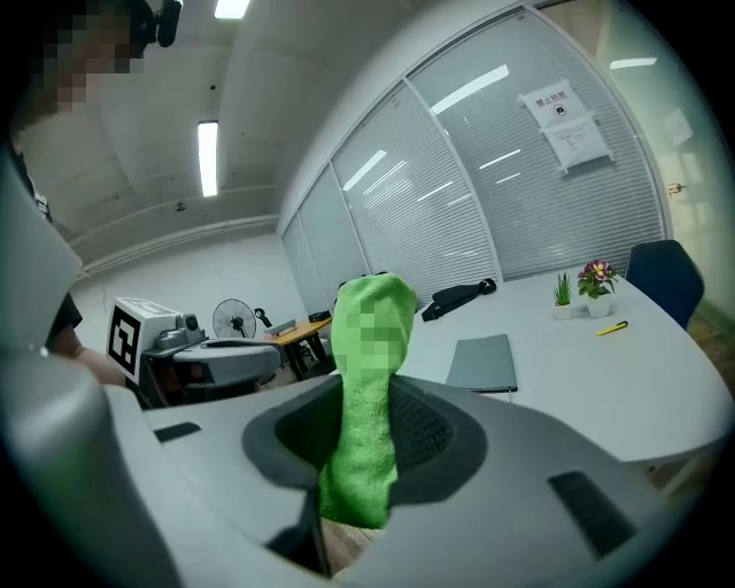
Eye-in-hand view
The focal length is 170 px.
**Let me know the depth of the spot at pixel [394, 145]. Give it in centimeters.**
108.0

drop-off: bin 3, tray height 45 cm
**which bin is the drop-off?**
bin 3

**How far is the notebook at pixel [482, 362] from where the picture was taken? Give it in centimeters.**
34.9

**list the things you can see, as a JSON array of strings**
["green cloth", "gray gripper", "white table", "gray folder or notebook", "potted green plant", "potted flowers", "yellow and black tool", "black bag or strap", "dark blue chair", "fan", "wooden table", "black and white marker", "second gripper device", "person", "glass partition with blinds", "paper signs", "ceiling lights"]

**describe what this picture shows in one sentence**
A fisheye view from a gray gripper holding a green cloth over a white table with a folder or notebook, two small potted plants and a yellow tool, in an office with glass partitions.

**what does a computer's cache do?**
It keeps recently or often used data close by so it can be fetched faster.

